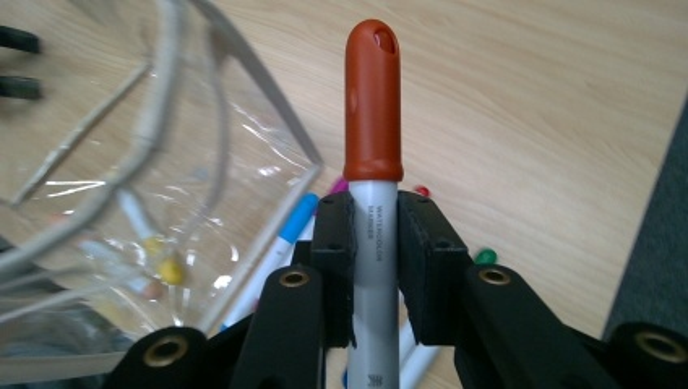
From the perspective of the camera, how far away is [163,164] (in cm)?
34.8

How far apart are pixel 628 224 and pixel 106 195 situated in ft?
1.178

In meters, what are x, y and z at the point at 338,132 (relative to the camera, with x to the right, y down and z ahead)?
(-0.005, -0.061, 0.345)

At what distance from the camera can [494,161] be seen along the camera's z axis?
319 mm

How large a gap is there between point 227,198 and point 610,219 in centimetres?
33.2

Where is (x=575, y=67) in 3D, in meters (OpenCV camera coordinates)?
(0.230, -0.126, 0.347)

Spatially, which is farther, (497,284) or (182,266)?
(182,266)

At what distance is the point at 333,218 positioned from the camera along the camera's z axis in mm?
94

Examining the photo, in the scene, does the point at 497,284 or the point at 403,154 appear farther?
the point at 403,154

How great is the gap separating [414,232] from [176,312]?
10.85 inches

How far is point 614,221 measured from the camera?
29.0cm

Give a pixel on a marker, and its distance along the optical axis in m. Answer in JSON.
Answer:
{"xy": [372, 201], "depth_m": 0.107}

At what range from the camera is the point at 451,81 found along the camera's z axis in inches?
13.93

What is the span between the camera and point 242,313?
0.279 m

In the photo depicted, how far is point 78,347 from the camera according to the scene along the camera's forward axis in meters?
0.300

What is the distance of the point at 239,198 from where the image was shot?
327 millimetres

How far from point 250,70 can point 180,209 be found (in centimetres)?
18.1

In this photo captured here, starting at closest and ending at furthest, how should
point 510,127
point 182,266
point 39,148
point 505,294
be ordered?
point 505,294 < point 182,266 < point 510,127 < point 39,148
